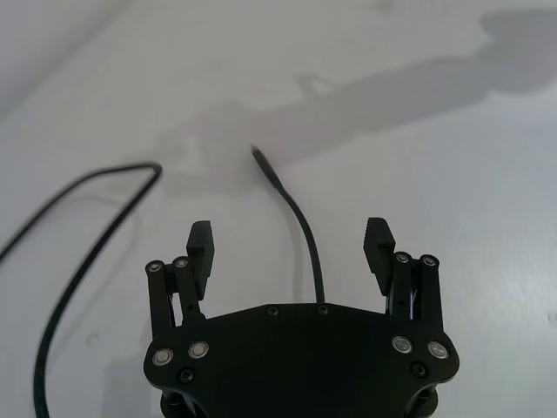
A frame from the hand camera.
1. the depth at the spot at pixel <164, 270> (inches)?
5.8 inches
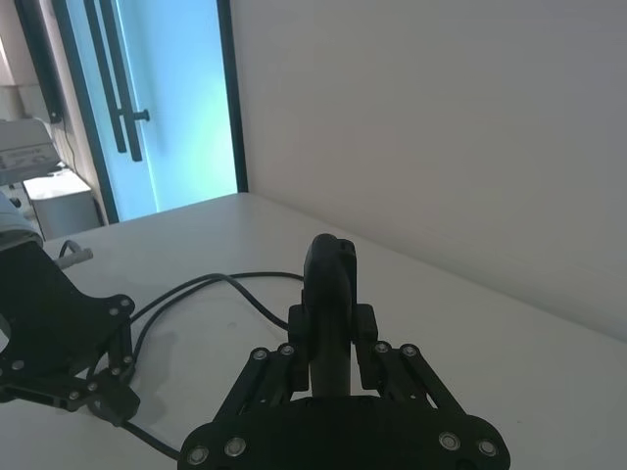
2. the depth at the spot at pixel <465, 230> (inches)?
17.2 inches
